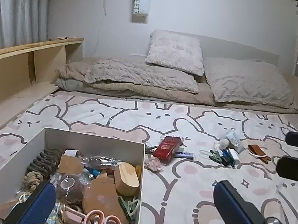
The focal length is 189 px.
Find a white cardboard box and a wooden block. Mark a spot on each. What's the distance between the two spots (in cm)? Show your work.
White cardboard box: pixel (92, 136), depth ≈ 44.7 cm
Wooden block: pixel (126, 177), depth ≈ 34.9 cm
Offset in the image plane ≈ 11.2 cm
Depth offset = 44.7 − 34.9 = 9.8 cm
Straight-line distance = √(offset in the image plane² + depth offset²) = √(11.2² + 9.8²) = 14.9 cm
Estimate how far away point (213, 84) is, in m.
1.108
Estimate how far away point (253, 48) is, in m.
1.253
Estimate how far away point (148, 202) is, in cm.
41.6
